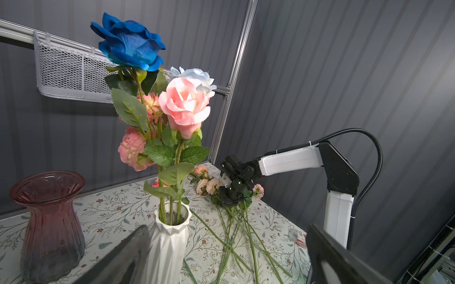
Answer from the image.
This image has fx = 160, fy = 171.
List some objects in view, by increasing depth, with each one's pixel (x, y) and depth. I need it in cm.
pink artificial rose: [186, 108], 16.6 cm
blue artificial rose: [129, 43], 18.3 cm
pink artificial rose: [131, 150], 25.1 cm
white ceramic vase: [164, 264], 30.6 cm
pink glass vase: [54, 244], 33.0 cm
white mesh basket: [62, 72], 41.2 cm
pink artificial peony: [200, 188], 74.7 cm
pink artificial rose: [202, 171], 85.4 cm

